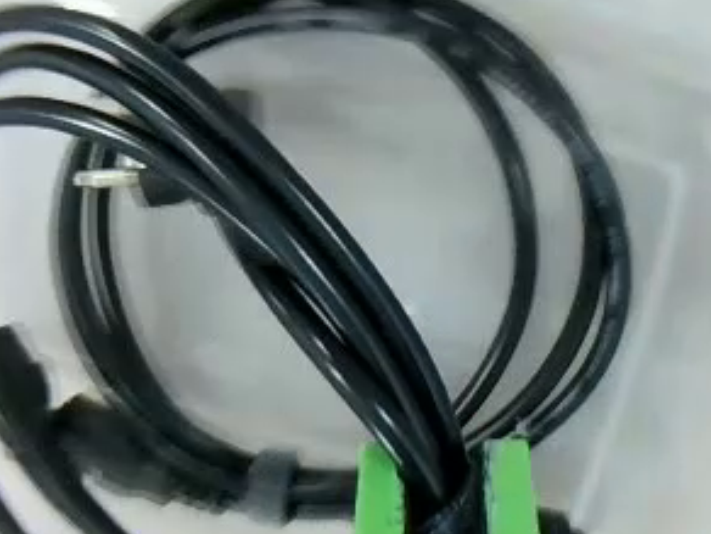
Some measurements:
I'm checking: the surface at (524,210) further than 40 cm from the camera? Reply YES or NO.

NO.

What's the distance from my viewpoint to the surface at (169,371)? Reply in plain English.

The depth is 27.6 cm.

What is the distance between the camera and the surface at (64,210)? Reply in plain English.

It's 25.0 cm away.

